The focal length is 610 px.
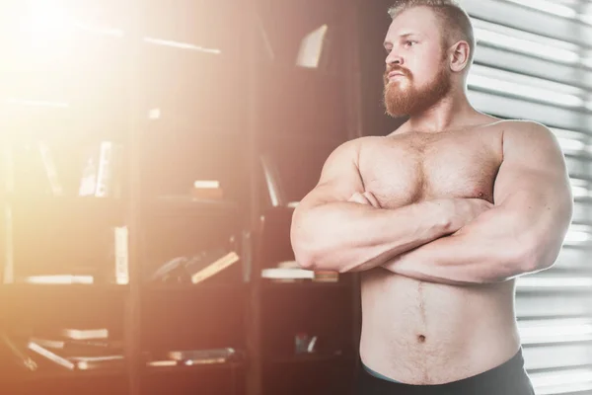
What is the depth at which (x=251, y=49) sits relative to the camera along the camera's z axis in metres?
2.68

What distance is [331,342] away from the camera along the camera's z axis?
283cm

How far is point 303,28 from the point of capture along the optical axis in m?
3.04

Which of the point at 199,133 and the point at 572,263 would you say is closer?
the point at 199,133

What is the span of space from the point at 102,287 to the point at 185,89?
906 millimetres

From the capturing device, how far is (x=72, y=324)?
97.7 inches

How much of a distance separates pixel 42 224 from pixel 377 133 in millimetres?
1537

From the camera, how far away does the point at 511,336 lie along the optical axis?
5.34 feet

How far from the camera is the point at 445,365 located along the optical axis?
159 cm

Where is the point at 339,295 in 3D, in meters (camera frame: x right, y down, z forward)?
(0.21, 0.47, 2.90)

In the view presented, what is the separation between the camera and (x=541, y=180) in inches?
60.6

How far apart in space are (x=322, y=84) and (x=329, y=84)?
0.03 metres

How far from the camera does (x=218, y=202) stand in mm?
2580

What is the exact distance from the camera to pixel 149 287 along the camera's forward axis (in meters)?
2.40

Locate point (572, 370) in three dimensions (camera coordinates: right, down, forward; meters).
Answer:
(1.43, 0.90, 3.17)

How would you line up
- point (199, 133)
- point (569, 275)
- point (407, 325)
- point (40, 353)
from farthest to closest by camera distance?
point (569, 275)
point (199, 133)
point (40, 353)
point (407, 325)

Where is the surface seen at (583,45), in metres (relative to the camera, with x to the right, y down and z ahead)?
(1.58, -0.83, 3.37)

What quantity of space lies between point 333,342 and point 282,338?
0.79ft

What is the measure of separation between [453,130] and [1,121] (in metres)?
1.62

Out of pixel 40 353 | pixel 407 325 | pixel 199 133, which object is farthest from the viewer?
pixel 199 133

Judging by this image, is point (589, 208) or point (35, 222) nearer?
point (35, 222)

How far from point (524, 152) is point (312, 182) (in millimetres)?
1414

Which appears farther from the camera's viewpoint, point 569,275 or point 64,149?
point 569,275
